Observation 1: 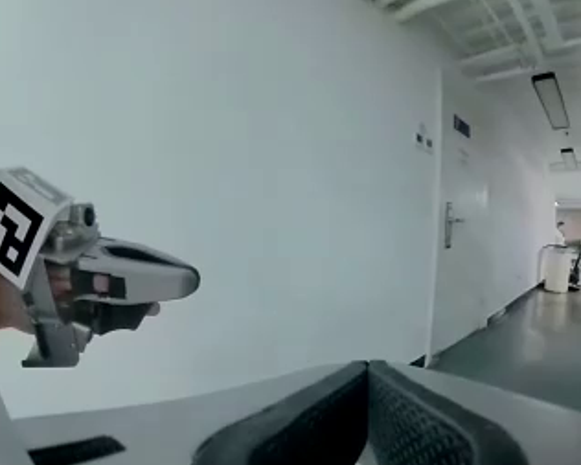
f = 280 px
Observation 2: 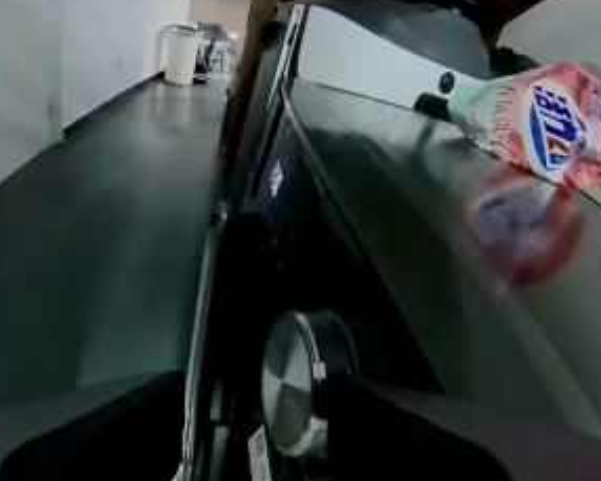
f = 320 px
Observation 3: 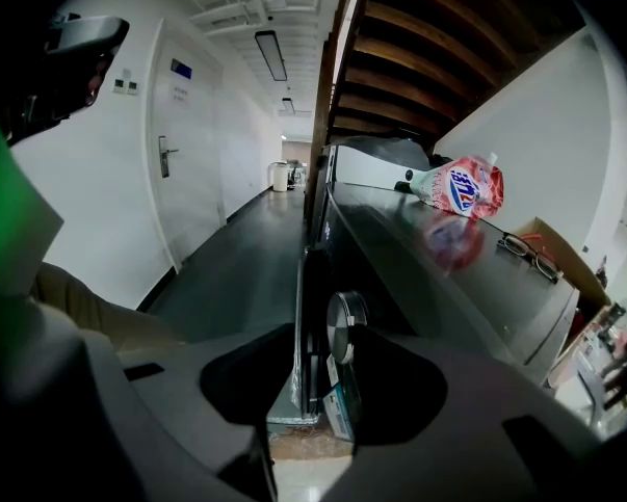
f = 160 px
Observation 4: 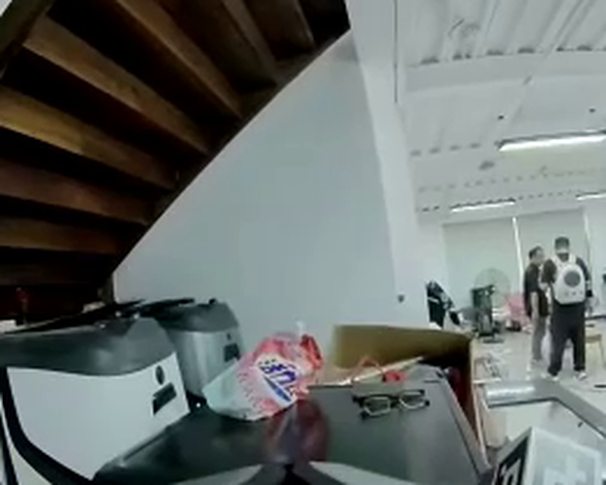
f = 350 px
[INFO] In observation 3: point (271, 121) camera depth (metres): 3.64
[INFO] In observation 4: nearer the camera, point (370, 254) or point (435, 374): point (435, 374)
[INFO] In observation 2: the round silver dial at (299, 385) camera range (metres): 0.12
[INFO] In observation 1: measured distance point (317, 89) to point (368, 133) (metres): 0.35
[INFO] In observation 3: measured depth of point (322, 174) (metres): 1.01
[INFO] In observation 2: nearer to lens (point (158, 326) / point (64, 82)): point (158, 326)
